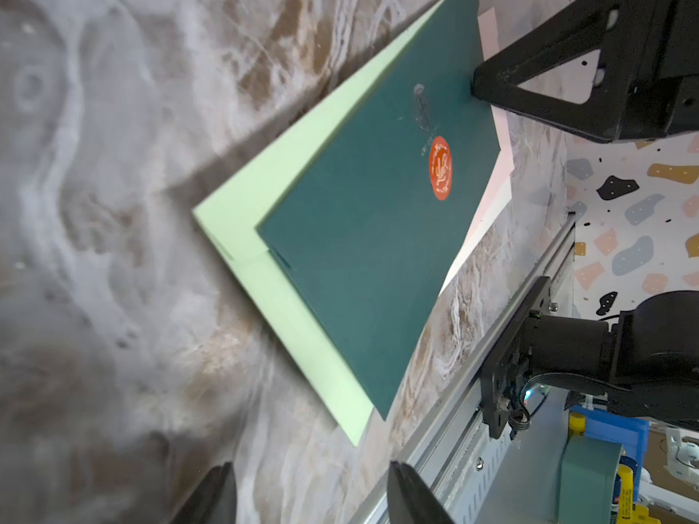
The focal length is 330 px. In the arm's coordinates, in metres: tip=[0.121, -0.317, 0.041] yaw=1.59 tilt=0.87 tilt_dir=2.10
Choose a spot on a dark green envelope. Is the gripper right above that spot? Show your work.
Dark green envelope: at (363, 237)
Going straight down, the gripper lands at: (254, 445)
Error right in the image ≈ 0.046 m
Error up in the image ≈ 0.067 m
Image right, in the arm's axes = (cos(yaw), sin(yaw)) = (cos(1.59), sin(1.59)) = (-0.019, 1.000)
Image up, in the arm's axes = (-sin(yaw), cos(yaw)) = (-1.000, -0.019)
Move = error right × image right + error up × image up = 0.046 × (-0.019, 1.000) + 0.067 × (-1.000, -0.019) = (-0.068, 0.045) m
Target = tip + move = (0.121, -0.317) + (-0.068, 0.045) = (0.053, -0.272) m
Length of the move = √((-0.068)² + 0.045²) = 0.082 m
Lined up (within 0.02 m)? 0.082 ≥ 0.02, so no
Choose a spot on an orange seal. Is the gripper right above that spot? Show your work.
Orange seal: at (439, 165)
Going straight down, the gripper lands at: (254, 445)
Error right in the image ≈ 0.113 m
Error up in the image ≈ 0.107 m
Image right, in the arm's axes = (cos(yaw), sin(yaw)) = (cos(1.59), sin(1.59)) = (-0.019, 1.000)
Image up, in the arm's axes = (-sin(yaw), cos(yaw)) = (-1.000, -0.019)
Move = error right × image right + error up × image up = 0.113 × (-0.019, 1.000) + 0.107 × (-1.000, -0.019) = (-0.109, 0.111) m
Target = tip + move = (0.121, -0.317) + (-0.109, 0.111) = (0.012, -0.206) m
Length of the move = √((-0.109)² + 0.111²) = 0.156 m
Lined up (within 0.02 m)? 0.156 ≥ 0.02, so no
